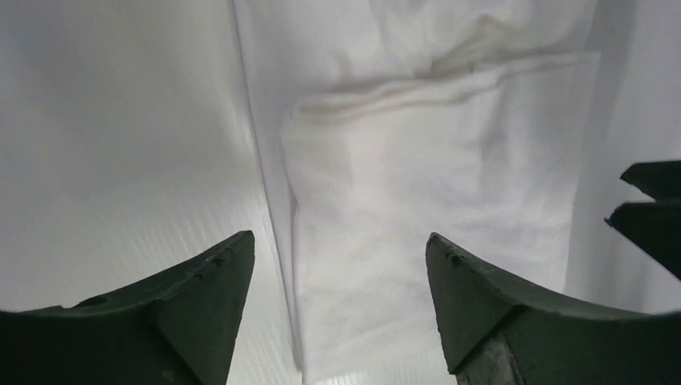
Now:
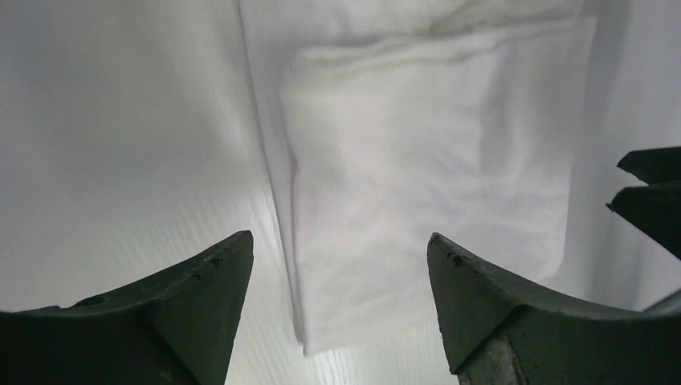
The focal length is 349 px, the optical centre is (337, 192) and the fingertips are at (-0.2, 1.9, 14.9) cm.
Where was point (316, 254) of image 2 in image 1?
[315, 288]
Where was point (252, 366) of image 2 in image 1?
out of view
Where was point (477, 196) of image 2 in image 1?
[478, 227]
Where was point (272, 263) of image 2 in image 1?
[272, 292]
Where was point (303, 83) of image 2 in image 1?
[302, 128]
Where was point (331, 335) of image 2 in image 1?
[330, 364]
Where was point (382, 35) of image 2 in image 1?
[383, 79]
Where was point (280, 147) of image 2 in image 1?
[280, 184]
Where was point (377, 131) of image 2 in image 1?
[376, 169]
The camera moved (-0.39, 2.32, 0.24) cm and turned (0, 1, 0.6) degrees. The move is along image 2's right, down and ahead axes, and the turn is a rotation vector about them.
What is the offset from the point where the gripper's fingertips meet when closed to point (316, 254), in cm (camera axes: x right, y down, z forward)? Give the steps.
Same point in image 1: (315, 288)
Lens distortion: small
Without the rotation = (315, 288) rotated by (0, -1, -0.6) degrees = (310, 288)
Parallax in y = 288 - 254 = 34 px
Pixels from centre = 288 - 192 = 96 px
Depth = (focal length * move down - pixels from centre * move ahead) / parallax = (349 * 2.32 - 96 * 0.24) / 34 = (809.68 - 23.04) / 34 = 786.64 / 34 = 23.1 cm
Right of the camera = (x - centre x) * depth / focal length = (316 - 337) * 23.1 / 349 = -1.4 cm
Down from the camera = (y - centre y) * depth / focal length = (254 - 192) * 23.1 / 349 = 4.1 cm
Offset = (right, down, depth) - fingertips = (-1.4, 4.1, 23.1) - (-0.2, 1.9, 14.9) = (-1.2, 2.2, 8.2) cm
Between the fingers? no
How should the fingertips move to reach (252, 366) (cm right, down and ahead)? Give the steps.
Same point in image 1: out of view, so can't triangulate
Depth by eye ~ 23.9 cm
Right of the camera = (x - centre x) * depth / focal length = (252 - 337) * 23.9 / 349 = -5.8 cm
Down from the camera = (y - centre y) * depth / focal length = (366 - 192) * 23.9 / 349 = 11.9 cm
Offset = (right, down, depth) - fingertips = (-5.8, 11.9, 23.9) - (-0.2, 1.9, 14.9) = (-5.6, 10.0, 9.0) cm
Between the fingers? no
